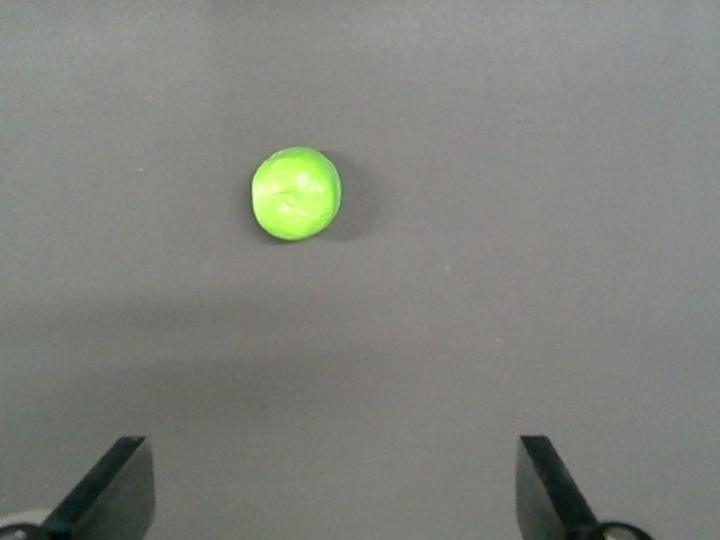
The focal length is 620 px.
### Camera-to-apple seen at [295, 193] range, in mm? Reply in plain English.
About 494 millimeters from the camera.

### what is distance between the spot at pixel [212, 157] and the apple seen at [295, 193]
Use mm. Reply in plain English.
Just about 107 millimeters.

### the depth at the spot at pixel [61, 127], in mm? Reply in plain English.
Roughly 545 millimeters from the viewpoint.

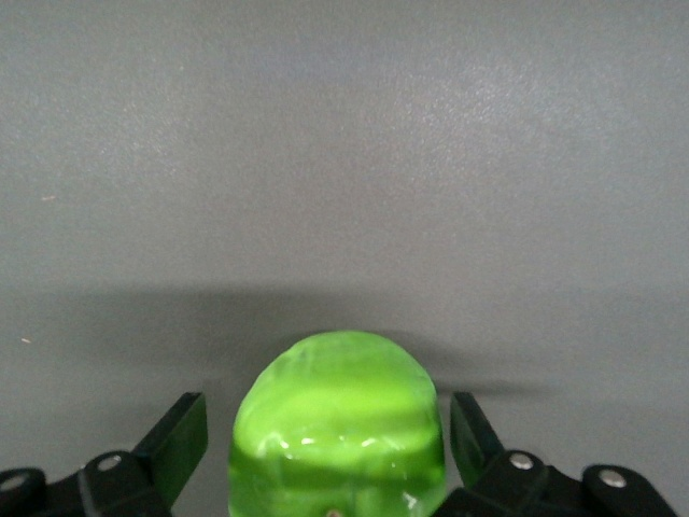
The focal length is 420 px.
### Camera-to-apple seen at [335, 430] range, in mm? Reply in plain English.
About 115 millimeters from the camera.

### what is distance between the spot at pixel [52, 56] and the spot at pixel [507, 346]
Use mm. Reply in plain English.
Just about 224 millimeters.

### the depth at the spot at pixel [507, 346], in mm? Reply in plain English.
Roughly 176 millimeters from the viewpoint.

